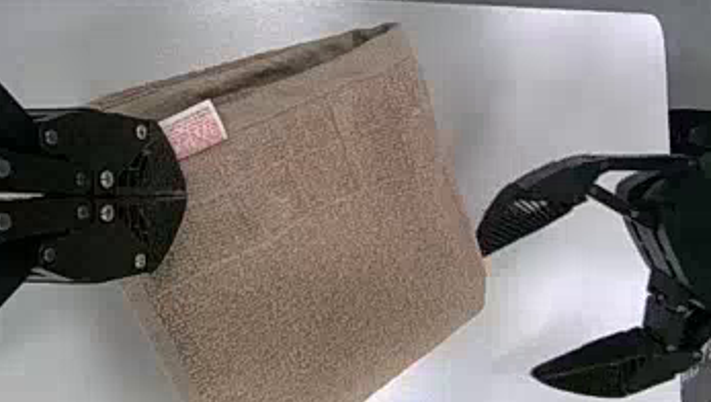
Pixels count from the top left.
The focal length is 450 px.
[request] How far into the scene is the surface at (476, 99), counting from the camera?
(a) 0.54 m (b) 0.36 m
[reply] b
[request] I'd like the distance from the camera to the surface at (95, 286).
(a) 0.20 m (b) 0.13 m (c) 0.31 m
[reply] a
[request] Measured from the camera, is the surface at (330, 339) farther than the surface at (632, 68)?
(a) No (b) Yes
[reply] a
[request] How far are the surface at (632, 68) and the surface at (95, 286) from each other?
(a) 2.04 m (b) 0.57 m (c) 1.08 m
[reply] b
